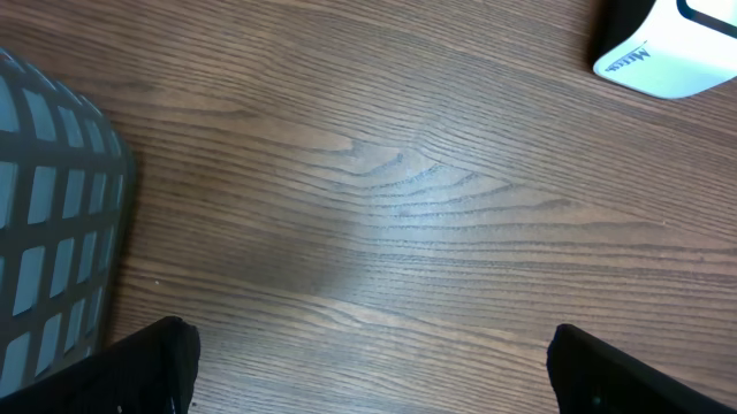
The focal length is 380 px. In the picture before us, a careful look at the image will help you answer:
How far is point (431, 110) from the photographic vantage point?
11.40 inches

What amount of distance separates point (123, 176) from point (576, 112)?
335mm

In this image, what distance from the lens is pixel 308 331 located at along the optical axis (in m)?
0.28

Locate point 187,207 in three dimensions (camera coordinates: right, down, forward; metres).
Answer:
(-0.132, 0.000, 0.269)

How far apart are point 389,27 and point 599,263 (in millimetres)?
259

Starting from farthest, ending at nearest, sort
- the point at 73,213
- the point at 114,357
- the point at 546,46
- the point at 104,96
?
the point at 546,46, the point at 104,96, the point at 73,213, the point at 114,357

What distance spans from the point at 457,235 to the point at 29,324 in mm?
256

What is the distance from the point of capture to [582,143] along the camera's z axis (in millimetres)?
308

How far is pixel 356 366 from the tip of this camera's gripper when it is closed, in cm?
21.5

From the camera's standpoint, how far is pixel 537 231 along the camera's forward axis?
0.31 m

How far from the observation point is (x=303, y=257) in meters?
0.28

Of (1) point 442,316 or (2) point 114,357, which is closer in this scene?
(2) point 114,357

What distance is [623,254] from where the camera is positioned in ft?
1.04

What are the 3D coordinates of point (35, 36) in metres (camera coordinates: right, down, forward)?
(-0.227, -0.117, 0.251)

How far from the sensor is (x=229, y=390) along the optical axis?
27.9 centimetres

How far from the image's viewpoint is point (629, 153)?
0.31m

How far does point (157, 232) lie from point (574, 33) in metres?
0.36

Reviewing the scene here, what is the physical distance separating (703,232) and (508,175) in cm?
19.1

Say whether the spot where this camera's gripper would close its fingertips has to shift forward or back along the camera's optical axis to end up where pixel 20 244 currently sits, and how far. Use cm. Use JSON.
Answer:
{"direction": "forward", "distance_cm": 4.3}

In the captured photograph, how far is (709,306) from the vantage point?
331mm

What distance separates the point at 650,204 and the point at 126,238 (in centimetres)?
41.9

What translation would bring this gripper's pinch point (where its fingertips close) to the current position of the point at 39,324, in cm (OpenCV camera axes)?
(-14.3, 1.7, 6.5)

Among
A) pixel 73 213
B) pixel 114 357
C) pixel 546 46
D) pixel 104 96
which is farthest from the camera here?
pixel 546 46

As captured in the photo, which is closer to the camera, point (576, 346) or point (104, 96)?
point (576, 346)

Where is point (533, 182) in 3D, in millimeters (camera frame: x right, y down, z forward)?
(133, -21, 303)

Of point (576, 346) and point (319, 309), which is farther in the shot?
point (319, 309)

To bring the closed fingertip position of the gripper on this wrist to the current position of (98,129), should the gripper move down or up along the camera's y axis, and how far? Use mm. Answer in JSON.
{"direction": "up", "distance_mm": 76}
